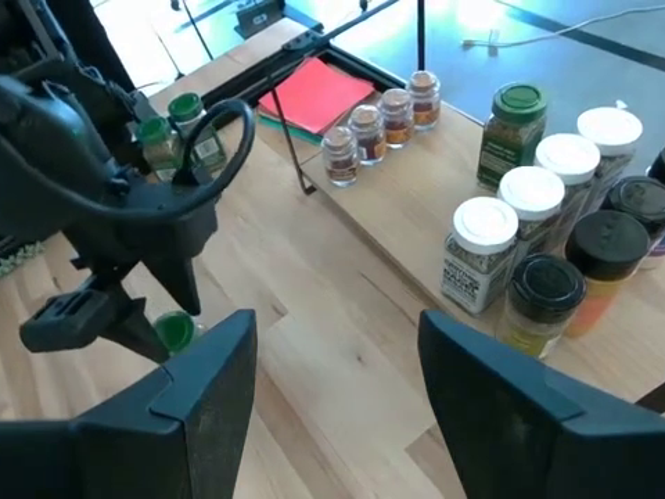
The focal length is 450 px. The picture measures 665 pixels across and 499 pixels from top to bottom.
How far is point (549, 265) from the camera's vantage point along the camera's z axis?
0.311m

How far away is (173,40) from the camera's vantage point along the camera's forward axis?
2.504 meters

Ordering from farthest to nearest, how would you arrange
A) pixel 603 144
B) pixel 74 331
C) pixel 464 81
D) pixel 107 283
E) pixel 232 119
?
pixel 464 81
pixel 232 119
pixel 603 144
pixel 107 283
pixel 74 331

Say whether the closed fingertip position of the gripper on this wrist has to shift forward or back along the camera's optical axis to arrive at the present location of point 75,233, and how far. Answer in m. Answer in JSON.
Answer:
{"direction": "forward", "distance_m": 0.172}

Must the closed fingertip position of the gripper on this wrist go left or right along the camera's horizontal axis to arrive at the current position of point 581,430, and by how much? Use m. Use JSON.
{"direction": "right", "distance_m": 0.029}

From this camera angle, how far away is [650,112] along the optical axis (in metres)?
1.657

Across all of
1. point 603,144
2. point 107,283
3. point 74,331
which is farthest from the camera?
point 603,144

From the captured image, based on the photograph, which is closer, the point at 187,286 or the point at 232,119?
the point at 187,286

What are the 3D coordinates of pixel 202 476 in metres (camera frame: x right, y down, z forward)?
(-0.019, 0.034, 0.065)

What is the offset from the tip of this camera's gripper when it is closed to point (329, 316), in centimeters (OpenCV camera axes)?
(-0.7, 5.3, 37.1)

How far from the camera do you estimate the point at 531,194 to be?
1.130 ft

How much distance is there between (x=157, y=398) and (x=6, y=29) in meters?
0.279

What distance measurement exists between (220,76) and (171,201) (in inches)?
22.13

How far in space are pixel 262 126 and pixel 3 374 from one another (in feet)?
1.561

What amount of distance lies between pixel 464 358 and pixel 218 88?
2.443ft

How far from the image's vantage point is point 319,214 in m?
0.565

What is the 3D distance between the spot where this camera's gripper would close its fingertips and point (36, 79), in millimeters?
236

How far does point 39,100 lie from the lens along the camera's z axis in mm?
216

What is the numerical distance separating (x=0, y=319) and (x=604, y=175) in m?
0.685

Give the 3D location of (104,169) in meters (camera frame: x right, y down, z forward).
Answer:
(-0.145, -0.050, 0.273)

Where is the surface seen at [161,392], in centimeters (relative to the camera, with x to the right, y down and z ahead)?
(-2.5, 2.1, 6.3)

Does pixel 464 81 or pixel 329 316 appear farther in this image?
pixel 464 81

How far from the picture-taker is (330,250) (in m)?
0.530

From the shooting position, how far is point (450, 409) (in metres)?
0.090

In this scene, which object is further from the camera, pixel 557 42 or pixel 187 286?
pixel 557 42

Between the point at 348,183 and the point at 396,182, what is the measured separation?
0.055 m

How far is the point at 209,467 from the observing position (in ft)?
0.224
